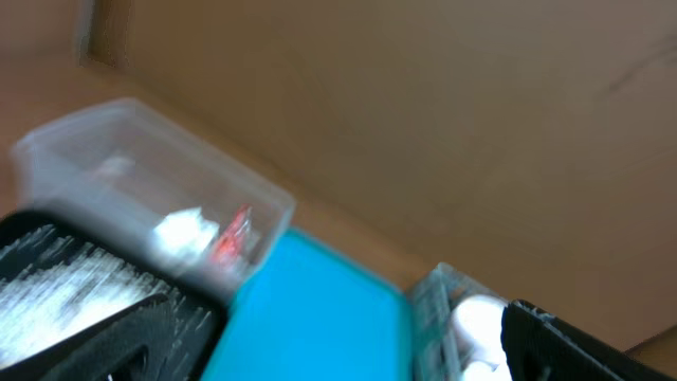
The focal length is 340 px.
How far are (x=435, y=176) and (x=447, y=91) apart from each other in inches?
7.24

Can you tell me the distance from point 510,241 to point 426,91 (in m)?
0.409

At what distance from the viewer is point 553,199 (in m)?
0.732

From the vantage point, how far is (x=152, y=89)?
770 mm

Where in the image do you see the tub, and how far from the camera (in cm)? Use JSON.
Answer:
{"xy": [127, 159], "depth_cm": 56.9}

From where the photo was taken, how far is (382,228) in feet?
2.771

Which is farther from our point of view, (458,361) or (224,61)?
(224,61)

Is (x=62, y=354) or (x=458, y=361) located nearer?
(x=62, y=354)

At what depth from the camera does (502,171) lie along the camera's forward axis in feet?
2.364

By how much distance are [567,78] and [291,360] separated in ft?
2.169

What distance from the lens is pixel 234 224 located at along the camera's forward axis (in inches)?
21.50

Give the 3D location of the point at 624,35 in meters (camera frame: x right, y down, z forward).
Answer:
(0.475, -0.261, 0.568)

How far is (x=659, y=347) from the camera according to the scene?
2.847 ft

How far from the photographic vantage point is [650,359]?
0.877 metres

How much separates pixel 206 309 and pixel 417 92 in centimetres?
52.7

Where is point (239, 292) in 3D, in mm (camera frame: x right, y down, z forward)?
(-143, 143, 487)

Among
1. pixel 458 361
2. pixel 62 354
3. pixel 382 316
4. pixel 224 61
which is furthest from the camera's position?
pixel 224 61

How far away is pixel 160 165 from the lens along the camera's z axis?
22.75 inches
